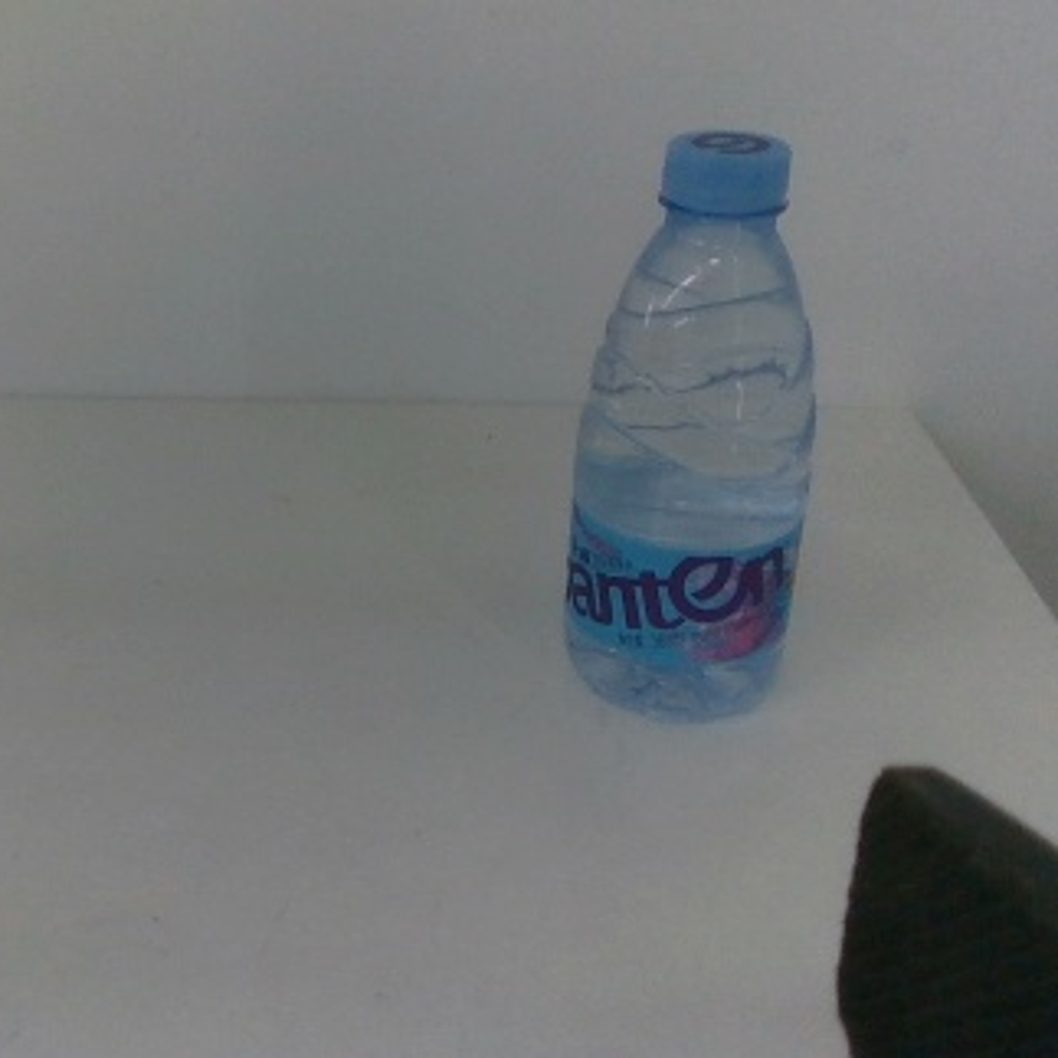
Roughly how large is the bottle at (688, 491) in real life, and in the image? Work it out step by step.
Real size ~ 16.8 cm
Opposite edges: (664, 715), (729, 132)
Size in pixels = sqrt((729 - 664)**2 + (715 - 132)**2) = 587 px
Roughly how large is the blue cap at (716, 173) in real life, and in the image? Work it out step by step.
Real size ~ 3.1 cm
Opposite edges: (663, 173), (787, 173)
Size in pixels = 787 - 663 = 124 px
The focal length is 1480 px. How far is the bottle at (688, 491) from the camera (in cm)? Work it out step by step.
Depth = focal length * real size / size in pixels = 1480 * 16.8 / 587 = 42.4 cm
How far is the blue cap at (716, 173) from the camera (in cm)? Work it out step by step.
Depth = focal length * real size / size in pixels = 1480 * 3.1 / 124 = 37.0 cm
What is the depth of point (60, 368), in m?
0.66
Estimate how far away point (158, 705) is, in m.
0.46
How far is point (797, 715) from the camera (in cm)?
45.1
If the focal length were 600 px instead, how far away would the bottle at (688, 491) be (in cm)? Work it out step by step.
Depth = focal length * real size / size in pixels = 600 * 16.8 / 587 = 17.2 cm
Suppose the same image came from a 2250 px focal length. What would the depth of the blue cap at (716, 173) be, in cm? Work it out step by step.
Depth = focal length * real size / size in pixels = 2250 * 3.1 / 124 = 56.2 cm
